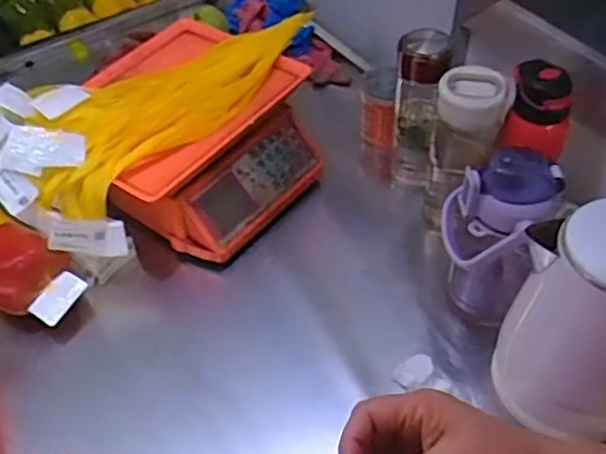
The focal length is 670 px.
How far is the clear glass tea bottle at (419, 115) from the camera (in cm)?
83.2
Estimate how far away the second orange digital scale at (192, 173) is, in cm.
87.6
